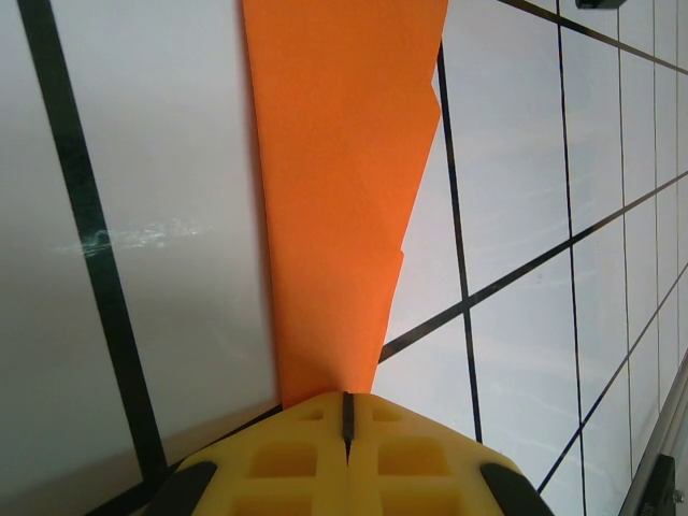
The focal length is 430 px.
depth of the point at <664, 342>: 15.0 inches.
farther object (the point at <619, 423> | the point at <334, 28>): The point at <619, 423>.
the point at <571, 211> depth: 8.0 inches.
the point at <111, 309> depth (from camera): 2.6 inches.
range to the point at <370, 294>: 4.0 inches.
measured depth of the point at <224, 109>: 3.0 inches.
